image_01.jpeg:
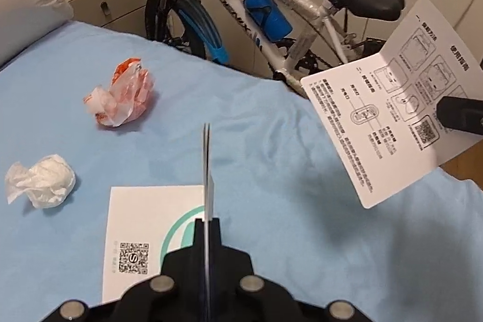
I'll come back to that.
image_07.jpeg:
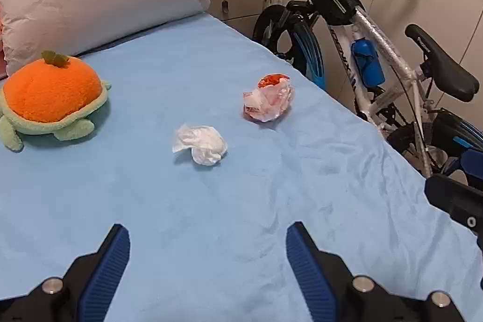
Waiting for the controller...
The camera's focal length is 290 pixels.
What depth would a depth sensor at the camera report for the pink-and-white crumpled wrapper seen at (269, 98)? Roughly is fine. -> 42 cm.
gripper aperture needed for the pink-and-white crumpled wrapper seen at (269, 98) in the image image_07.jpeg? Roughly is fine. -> 6 cm.
